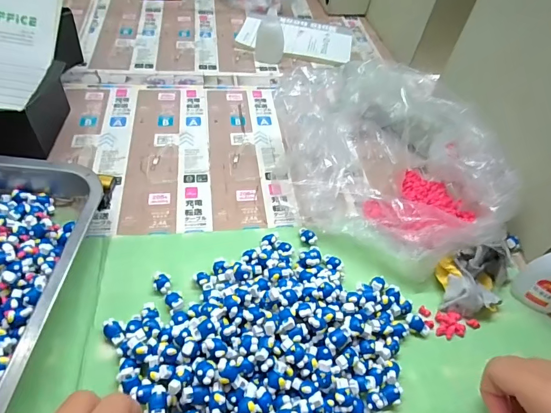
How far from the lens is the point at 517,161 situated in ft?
1.390

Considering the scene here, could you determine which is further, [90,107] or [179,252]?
[90,107]

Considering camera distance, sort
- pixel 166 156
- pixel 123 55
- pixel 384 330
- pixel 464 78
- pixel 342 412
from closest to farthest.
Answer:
pixel 342 412 → pixel 384 330 → pixel 166 156 → pixel 464 78 → pixel 123 55

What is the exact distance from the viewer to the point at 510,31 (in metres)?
0.441

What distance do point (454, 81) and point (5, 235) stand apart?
56.0 cm

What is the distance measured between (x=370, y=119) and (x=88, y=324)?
39.1cm

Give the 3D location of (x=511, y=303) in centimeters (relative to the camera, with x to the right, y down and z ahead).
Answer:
(22.8, 9.3, 36.1)

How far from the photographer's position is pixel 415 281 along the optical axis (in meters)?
0.364

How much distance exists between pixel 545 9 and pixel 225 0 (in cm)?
55.6

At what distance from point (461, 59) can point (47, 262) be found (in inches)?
21.39

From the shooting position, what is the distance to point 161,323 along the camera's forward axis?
30.4 cm

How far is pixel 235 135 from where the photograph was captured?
1.611ft

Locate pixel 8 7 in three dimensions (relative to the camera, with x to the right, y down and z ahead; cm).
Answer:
(-30.1, -22.5, 42.2)

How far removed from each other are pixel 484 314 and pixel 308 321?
17.8 centimetres

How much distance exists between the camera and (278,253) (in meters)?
0.362

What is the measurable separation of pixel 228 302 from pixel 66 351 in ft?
0.433

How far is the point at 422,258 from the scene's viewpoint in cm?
35.4

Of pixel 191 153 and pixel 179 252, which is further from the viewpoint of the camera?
pixel 191 153

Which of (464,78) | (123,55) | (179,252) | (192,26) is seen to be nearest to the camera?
(179,252)

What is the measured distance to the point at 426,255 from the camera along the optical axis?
13.86 inches

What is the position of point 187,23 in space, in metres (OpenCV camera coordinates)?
(-0.158, -0.329, 0.674)

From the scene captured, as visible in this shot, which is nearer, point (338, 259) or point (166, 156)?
point (338, 259)

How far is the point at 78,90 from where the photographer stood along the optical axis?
0.511 meters
